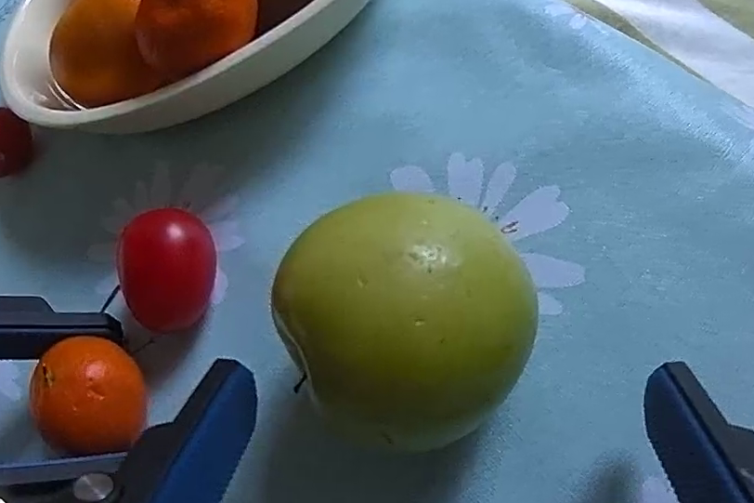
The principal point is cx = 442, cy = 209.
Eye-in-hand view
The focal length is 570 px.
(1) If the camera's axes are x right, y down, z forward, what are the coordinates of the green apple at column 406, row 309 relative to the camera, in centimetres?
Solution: [-0.7, 1.5, 9.8]
